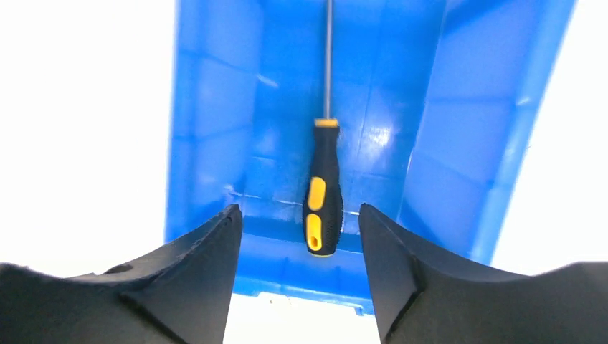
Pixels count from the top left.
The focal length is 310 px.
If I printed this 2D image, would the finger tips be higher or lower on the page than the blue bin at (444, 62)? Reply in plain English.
The finger tips are lower in the 2D image.
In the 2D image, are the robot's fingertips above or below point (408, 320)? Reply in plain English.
The robot's fingertips appear above point (408, 320) in the 2D image.
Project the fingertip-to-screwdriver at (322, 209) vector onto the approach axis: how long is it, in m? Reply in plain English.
It's 0.04 m.
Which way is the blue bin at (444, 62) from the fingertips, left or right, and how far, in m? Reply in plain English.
For the blue bin at (444, 62): 0.10 m to the right.
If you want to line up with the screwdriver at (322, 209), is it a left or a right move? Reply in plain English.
Right, no doubt.
